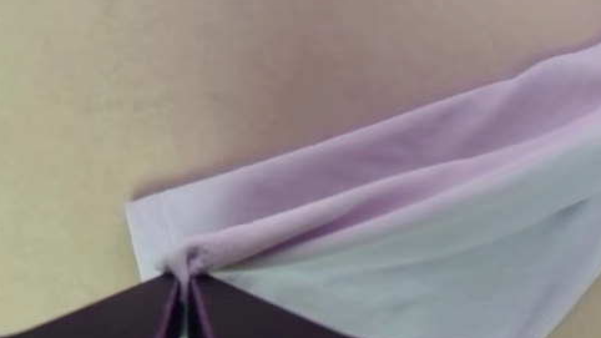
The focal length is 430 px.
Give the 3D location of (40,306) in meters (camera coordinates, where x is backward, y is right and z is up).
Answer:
(-0.191, -0.134, -0.075)

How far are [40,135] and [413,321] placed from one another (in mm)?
241

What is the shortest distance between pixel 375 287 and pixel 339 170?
6.9 centimetres

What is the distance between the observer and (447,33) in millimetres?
311

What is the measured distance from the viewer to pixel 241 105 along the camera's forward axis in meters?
0.250

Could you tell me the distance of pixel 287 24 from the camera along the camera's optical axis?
0.274 metres

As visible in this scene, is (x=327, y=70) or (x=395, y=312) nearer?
(x=395, y=312)

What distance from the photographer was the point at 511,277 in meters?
0.260

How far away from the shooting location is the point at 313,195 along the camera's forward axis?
0.240 m

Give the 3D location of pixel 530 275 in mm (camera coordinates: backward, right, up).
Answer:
(-265, 166, -71)

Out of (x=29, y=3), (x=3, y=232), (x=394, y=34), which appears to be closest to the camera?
(x=3, y=232)

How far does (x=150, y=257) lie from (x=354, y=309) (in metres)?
0.113

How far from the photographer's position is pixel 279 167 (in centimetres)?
24.2

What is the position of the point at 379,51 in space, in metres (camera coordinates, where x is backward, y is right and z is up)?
(-0.287, 0.057, 0.079)

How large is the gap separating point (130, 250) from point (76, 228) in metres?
0.032

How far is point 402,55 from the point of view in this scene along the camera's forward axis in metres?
0.292

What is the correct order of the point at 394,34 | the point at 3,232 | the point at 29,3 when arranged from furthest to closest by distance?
the point at 394,34, the point at 29,3, the point at 3,232

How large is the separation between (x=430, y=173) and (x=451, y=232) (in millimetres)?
37

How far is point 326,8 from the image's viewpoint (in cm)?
28.7

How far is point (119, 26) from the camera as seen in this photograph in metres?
0.244

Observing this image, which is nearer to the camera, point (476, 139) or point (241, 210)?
point (241, 210)

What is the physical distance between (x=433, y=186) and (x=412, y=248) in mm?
36

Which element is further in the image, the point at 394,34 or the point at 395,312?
the point at 394,34
